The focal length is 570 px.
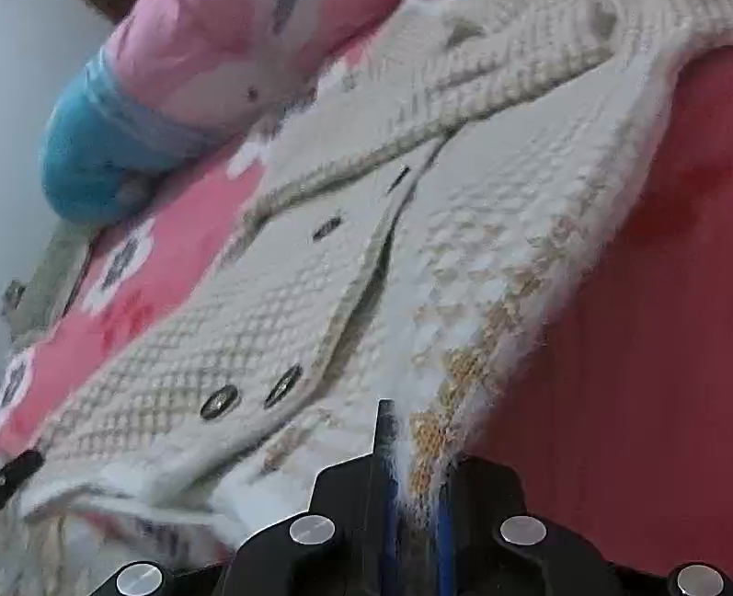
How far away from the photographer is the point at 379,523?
8.1 cm

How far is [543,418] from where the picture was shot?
0.244m

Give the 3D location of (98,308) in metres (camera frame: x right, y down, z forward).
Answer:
(-0.427, 0.019, 0.833)

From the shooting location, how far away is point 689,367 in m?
0.215

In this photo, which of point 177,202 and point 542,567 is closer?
point 542,567

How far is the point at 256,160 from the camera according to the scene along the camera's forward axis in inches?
29.17

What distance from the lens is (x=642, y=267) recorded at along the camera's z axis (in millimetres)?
257

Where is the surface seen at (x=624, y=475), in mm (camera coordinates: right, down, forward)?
(104, 74, 208)

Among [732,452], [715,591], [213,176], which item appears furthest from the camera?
[213,176]

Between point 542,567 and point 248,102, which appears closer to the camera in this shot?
point 542,567

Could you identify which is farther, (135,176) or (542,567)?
(135,176)

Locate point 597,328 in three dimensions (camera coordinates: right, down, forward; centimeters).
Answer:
(10.9, 1.5, 25.2)

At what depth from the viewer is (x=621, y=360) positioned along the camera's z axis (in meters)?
0.236

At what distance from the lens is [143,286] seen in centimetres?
74.0

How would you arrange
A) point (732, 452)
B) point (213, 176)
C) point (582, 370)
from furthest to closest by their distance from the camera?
point (213, 176), point (582, 370), point (732, 452)

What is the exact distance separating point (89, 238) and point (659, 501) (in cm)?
120.1

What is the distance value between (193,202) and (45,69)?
85.20 inches

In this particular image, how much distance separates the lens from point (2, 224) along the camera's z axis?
2044 millimetres

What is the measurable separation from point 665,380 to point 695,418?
0.023 meters

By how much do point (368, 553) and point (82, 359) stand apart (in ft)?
2.625

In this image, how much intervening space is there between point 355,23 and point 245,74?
194 mm

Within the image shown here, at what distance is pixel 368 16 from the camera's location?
0.698 m

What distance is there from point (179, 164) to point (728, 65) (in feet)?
2.775
